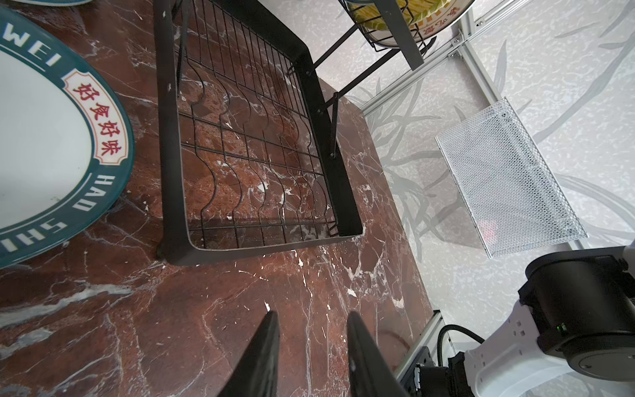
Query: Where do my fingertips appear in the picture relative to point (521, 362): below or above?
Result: In the picture, the fingertips are above point (521, 362).
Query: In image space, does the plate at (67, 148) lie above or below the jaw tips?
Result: The plate at (67, 148) appears above the jaw tips in the image.
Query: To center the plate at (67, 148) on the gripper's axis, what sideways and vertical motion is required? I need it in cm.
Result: Move 20.8 centimeters left and 3.9 centimeters up.
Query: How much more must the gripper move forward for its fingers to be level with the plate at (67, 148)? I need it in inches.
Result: Roughly 4.7 inches ahead of the tips.
